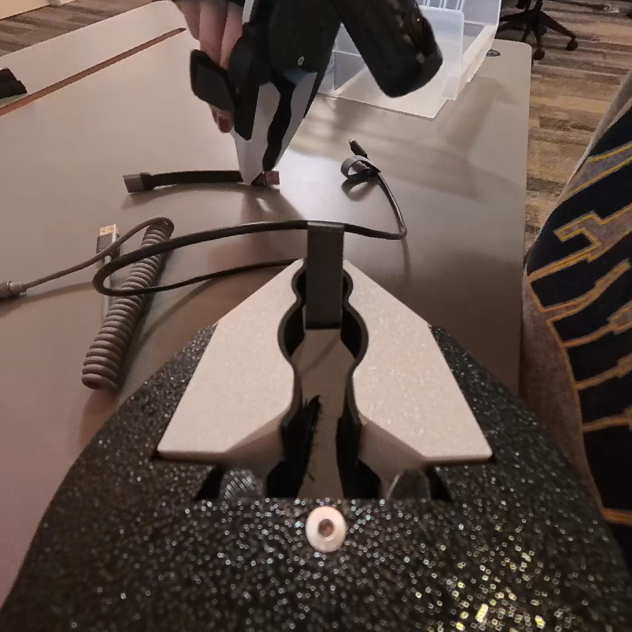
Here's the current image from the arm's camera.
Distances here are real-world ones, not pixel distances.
**Please estimate how far point x=285, y=177 lies from point x=134, y=265. Reply in plain English.**
Measured in 3D, the distance from point x=285, y=177 to point x=134, y=265 is 6.3 inches.

**Which is nearer to us in this shot, point x=543, y=456 or point x=134, y=265? Reply in plain English.**
Out of point x=543, y=456 and point x=134, y=265, closest to the camera is point x=543, y=456.

**what is distance of point x=285, y=177 to the camera
Reply in plain English.**
In this image, the depth of point x=285, y=177 is roughly 12.4 inches.

**need distance point x=270, y=448 to point x=543, y=456
Reply in plain English.**
The distance from point x=270, y=448 to point x=543, y=456 is 2.1 inches.

**What distance separates point x=495, y=224 from the camera? Reply in plain English.**
In camera coordinates, point x=495, y=224 has a depth of 10.9 inches.

**What's the camera depth reading for point x=270, y=448? Reply in plain English.**
Point x=270, y=448 sits 2.8 inches from the camera.

